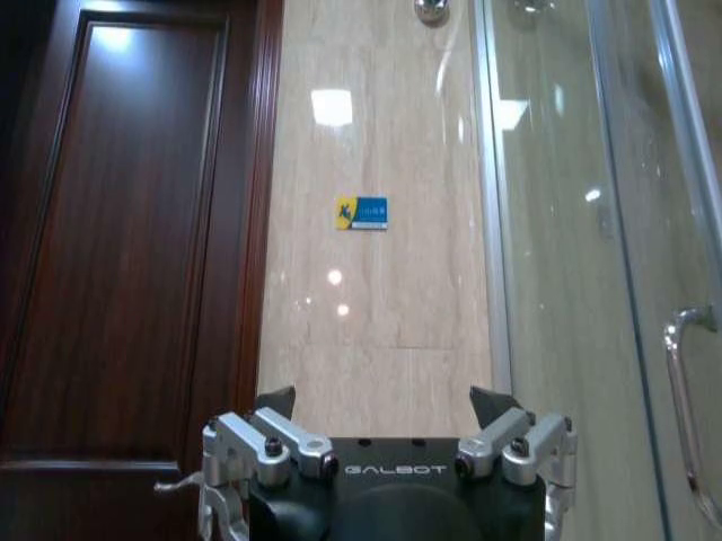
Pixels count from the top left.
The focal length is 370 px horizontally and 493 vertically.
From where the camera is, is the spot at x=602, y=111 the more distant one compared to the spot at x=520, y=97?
no

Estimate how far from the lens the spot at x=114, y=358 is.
34.2 in

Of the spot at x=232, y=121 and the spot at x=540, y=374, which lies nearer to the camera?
the spot at x=540, y=374

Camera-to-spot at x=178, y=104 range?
40.4 in

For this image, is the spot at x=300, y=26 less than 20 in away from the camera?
no

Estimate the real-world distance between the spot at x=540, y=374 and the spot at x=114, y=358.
36.7 in

